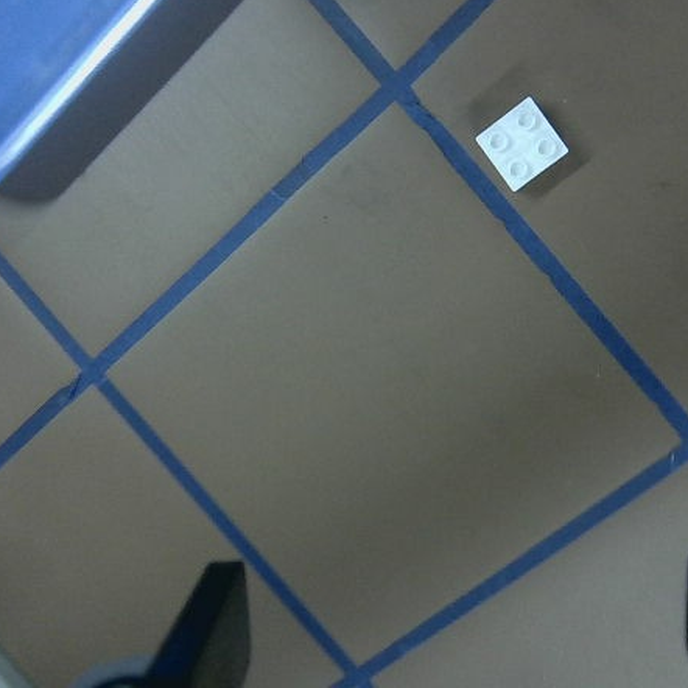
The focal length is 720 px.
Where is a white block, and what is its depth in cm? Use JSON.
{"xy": [522, 143], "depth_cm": 33.9}
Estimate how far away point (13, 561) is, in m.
0.45
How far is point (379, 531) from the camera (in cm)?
40.8
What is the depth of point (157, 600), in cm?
44.0
